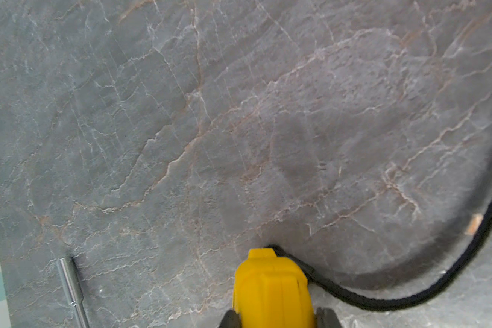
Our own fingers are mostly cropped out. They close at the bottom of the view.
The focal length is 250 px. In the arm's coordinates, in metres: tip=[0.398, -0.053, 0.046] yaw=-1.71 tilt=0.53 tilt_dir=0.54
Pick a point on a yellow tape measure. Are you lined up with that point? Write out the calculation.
Yellow tape measure: pixel (271, 286)
Spot straight below the gripper: (276, 327)
Error right in the image ≈ 0.002 m
Error up in the image ≈ 0.021 m
Image right, in the arm's axes = (cos(yaw), sin(yaw)) = (cos(-1.71), sin(-1.71)) = (-0.139, -0.990)
Image up, in the arm's axes = (-sin(yaw), cos(yaw)) = (0.990, -0.139)
Move = error right × image right + error up × image up = 0.002 × (-0.139, -0.990) + 0.021 × (0.990, -0.139) = (0.021, -0.005) m
New position = tip + move = (0.398, -0.053) + (0.021, -0.005) = (0.419, -0.058) m
Distance to move = √(0.021² + (-0.005)²) = 0.022 m
Lined up (within 0.02 m)? 0.022 ≥ 0.02, so no
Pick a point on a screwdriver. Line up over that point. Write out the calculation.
Screwdriver: pixel (84, 324)
Spot straight below the gripper: (276, 327)
Error right in the image ≈ -0.166 m
Error up in the image ≈ -0.053 m
Image right, in the arm's axes = (cos(yaw), sin(yaw)) = (cos(-1.71), sin(-1.71)) = (-0.139, -0.990)
Image up, in the arm's axes = (-sin(yaw), cos(yaw)) = (0.990, -0.139)
Move = error right × image right + error up × image up = -0.166 × (-0.139, -0.990) + (-0.053) × (0.990, -0.139) = (-0.029, 0.172) m
New position = tip + move = (0.398, -0.053) + (-0.029, 0.172) = (0.369, 0.119) m
Distance to move = √((-0.029)² + 0.172²) = 0.174 m
Lined up already (within 0.02 m)? 0.174 ≥ 0.02, so no
